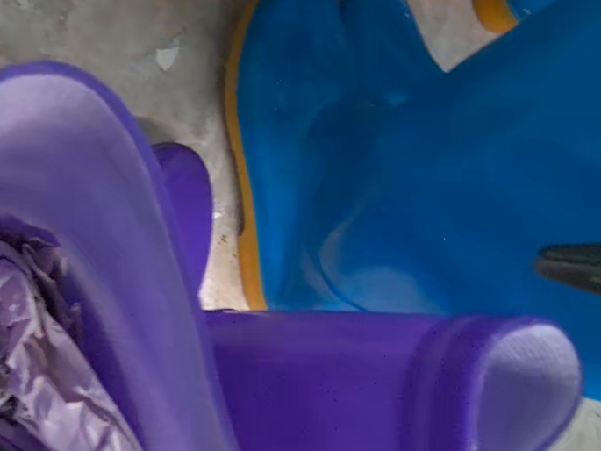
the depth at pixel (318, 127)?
42.3 centimetres.
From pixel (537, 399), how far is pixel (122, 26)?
32.5 centimetres.
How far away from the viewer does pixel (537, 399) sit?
19.0 centimetres.
